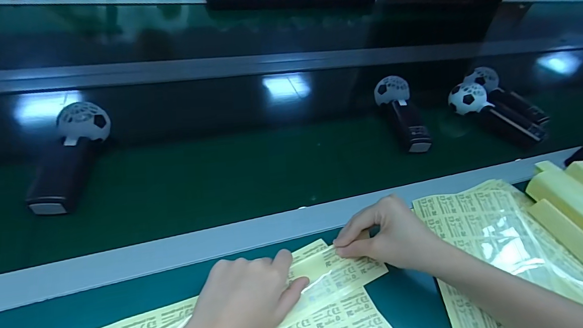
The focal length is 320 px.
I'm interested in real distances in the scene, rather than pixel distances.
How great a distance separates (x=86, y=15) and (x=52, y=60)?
0.187 metres

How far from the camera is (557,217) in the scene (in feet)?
1.296

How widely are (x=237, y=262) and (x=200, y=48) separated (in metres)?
1.050

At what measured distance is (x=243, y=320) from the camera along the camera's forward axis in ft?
0.887

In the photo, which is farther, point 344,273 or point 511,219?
point 511,219

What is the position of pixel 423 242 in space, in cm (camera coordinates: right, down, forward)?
(12.8, 7.6, 31.0)

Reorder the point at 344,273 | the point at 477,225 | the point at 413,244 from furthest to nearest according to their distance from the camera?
the point at 477,225 → the point at 344,273 → the point at 413,244

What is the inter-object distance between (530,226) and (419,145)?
18.3cm

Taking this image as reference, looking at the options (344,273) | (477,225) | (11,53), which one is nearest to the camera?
(344,273)

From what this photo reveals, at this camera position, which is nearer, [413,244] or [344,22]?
[413,244]

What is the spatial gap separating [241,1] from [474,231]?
87.8cm

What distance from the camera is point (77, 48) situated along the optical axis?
104.5 cm

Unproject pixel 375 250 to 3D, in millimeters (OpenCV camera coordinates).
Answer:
(85, 88, 323)

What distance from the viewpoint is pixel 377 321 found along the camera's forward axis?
1.041 feet

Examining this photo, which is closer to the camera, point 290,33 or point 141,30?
point 290,33

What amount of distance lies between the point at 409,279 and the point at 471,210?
0.128 meters

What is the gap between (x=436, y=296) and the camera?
347mm

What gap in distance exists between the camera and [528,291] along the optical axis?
0.294 metres

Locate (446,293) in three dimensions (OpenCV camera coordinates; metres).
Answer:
(0.167, 0.139, 0.345)

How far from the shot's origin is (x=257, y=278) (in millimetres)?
290

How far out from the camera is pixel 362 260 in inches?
14.37

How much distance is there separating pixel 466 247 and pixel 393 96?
0.982 ft

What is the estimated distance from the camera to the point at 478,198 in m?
0.418
